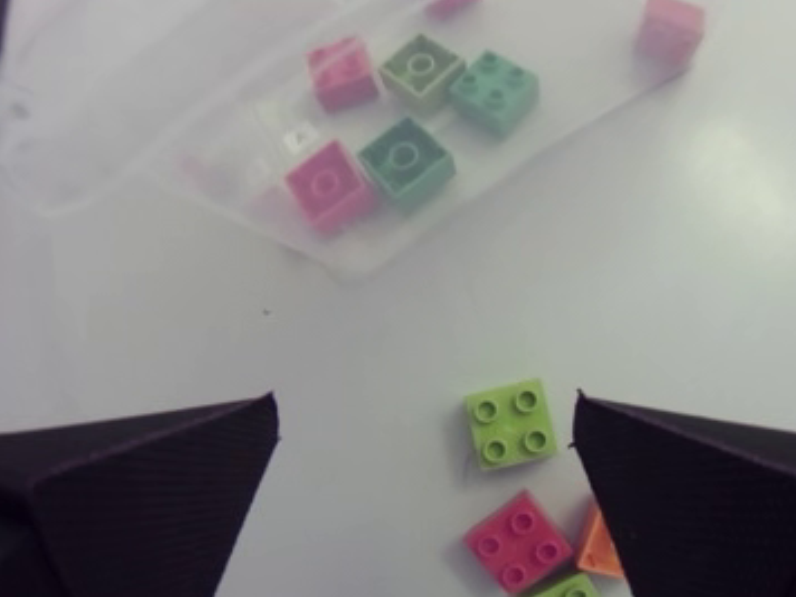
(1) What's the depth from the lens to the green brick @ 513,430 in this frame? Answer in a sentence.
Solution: From where the picture was taken, the green brick @ 513,430 is about 189 mm away.
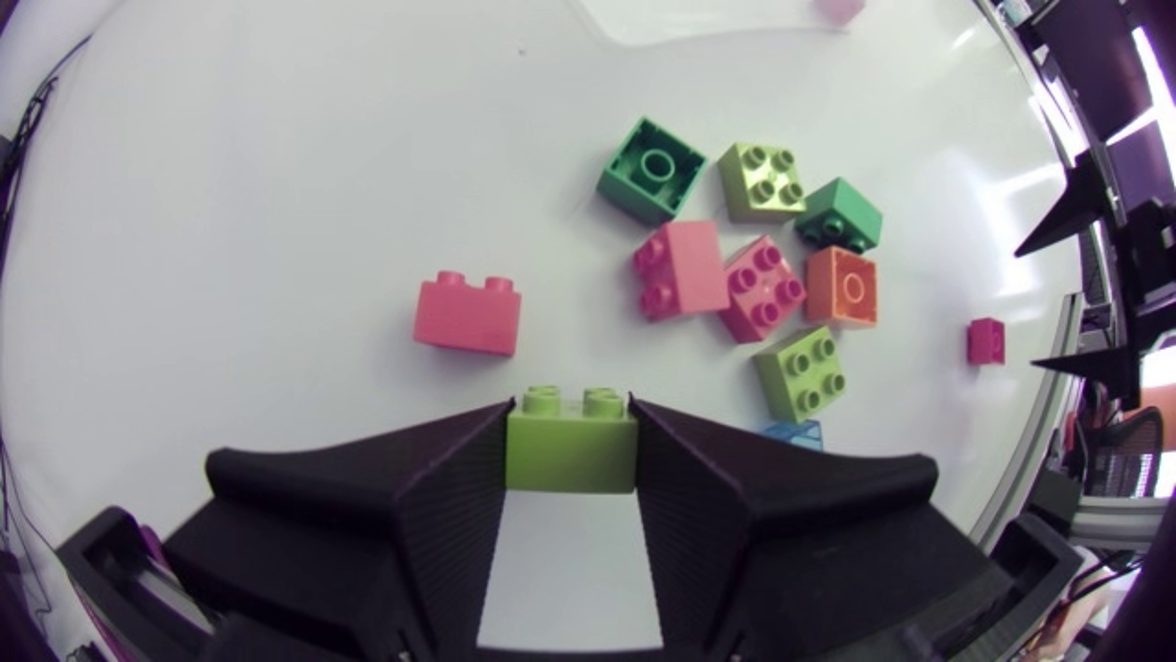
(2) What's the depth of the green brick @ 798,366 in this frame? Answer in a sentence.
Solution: From where the picture was taken, the green brick @ 798,366 is about 147 mm away.
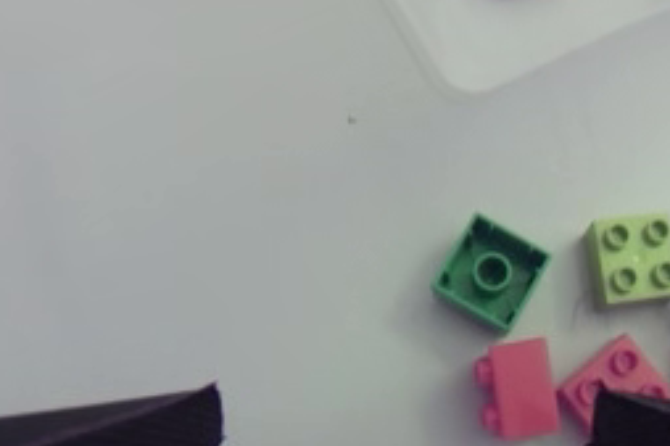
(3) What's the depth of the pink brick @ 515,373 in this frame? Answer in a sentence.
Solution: From where the picture was taken, the pink brick @ 515,373 is about 187 mm away.
